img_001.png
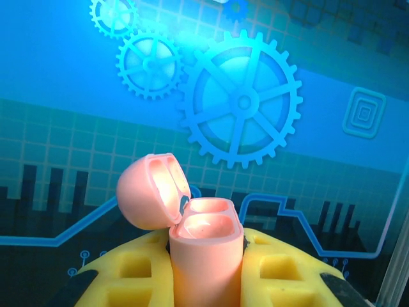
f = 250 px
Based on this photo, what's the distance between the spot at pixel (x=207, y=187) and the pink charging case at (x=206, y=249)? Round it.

approx. 49cm

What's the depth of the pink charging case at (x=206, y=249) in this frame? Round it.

approx. 6cm

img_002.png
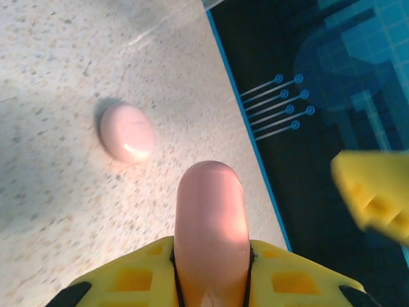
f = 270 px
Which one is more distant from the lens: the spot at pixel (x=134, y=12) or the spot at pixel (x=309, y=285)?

the spot at pixel (x=134, y=12)

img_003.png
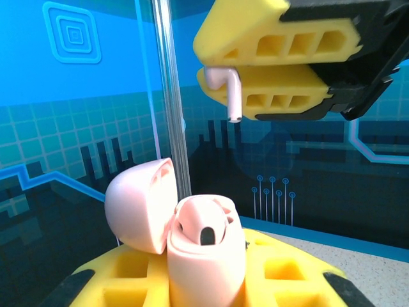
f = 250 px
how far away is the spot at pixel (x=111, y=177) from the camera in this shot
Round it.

approx. 63cm

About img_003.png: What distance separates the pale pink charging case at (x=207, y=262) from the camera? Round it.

approx. 5cm

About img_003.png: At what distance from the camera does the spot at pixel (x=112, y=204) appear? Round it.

approx. 6cm

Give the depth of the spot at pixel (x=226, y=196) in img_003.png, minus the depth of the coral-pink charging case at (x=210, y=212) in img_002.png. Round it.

74cm

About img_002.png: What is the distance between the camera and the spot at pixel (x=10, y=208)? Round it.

approx. 13cm

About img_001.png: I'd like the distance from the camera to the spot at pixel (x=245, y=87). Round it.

approx. 53cm

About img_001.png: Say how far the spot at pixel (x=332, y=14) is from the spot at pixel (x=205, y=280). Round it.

approx. 66cm

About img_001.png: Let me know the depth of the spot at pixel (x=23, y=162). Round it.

approx. 44cm

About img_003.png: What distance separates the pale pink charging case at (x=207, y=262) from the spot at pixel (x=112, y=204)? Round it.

approx. 3cm

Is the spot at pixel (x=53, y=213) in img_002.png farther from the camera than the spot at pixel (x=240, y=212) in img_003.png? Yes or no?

no

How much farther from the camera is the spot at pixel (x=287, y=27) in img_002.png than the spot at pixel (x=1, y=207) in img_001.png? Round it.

14cm

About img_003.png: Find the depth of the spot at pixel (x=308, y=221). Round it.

approx. 68cm

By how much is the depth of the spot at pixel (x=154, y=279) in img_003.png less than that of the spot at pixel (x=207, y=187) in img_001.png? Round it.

49cm

